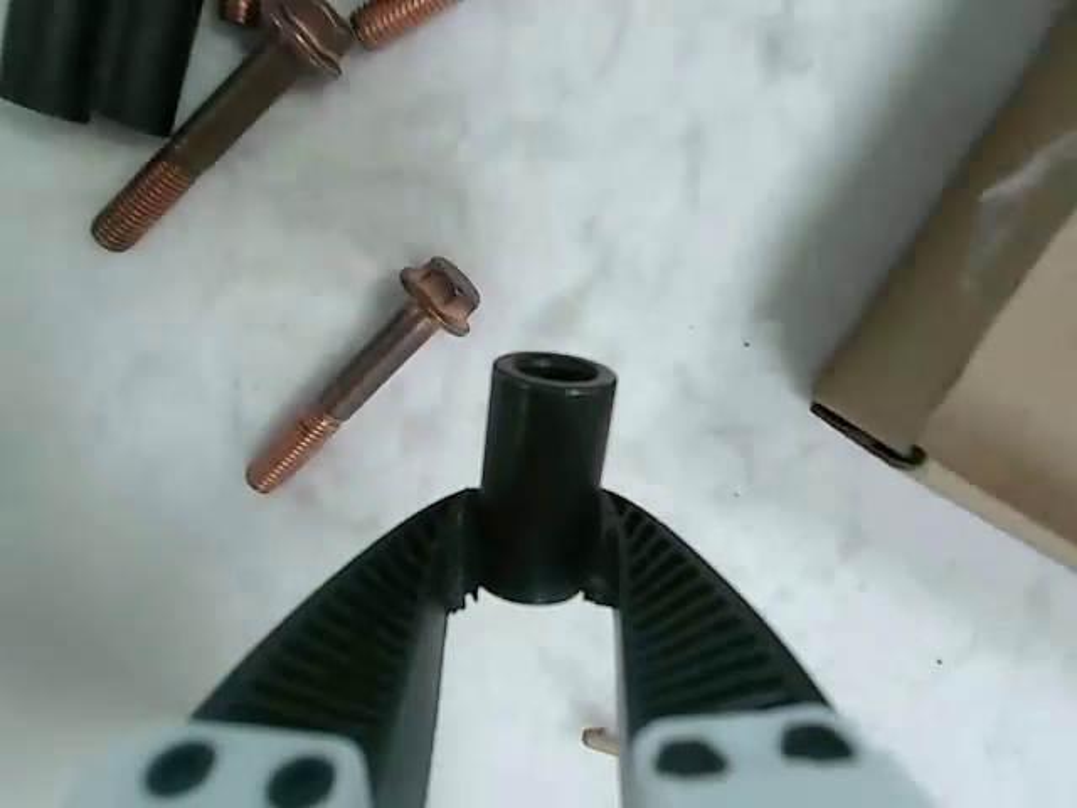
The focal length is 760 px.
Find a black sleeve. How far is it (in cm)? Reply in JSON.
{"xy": [547, 445], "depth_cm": 11.0}
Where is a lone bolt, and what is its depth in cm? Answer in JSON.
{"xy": [362, 399], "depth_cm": 17.6}
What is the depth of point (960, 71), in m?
0.165
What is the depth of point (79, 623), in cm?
19.8
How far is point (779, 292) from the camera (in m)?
0.178
